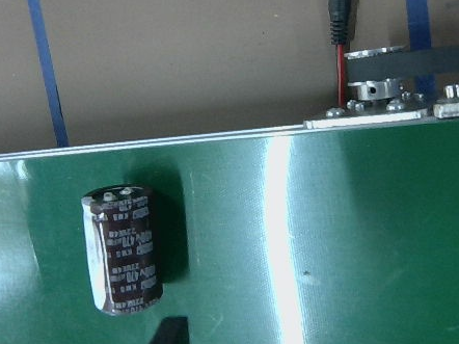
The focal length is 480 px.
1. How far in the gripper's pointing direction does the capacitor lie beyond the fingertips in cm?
5.5
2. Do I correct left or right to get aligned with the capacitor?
left
